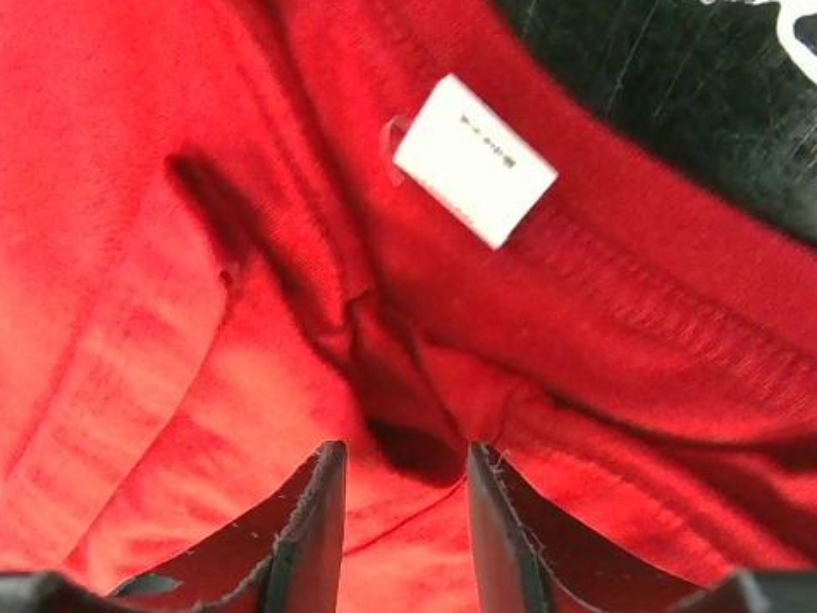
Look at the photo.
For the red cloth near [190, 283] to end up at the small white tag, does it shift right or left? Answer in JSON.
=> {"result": "right"}
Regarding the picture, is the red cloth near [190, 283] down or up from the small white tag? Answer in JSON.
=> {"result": "down"}
